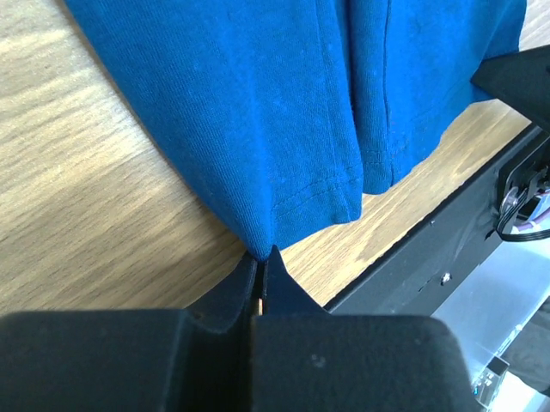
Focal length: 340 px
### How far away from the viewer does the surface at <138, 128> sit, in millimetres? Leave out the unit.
103

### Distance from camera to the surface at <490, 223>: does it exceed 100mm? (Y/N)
Y

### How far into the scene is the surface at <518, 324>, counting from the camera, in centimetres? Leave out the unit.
67.1

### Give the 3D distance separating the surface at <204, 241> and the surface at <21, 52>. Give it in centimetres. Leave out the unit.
8.1

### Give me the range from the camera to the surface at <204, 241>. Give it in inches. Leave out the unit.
5.3

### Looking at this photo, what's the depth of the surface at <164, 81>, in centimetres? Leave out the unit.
9.5

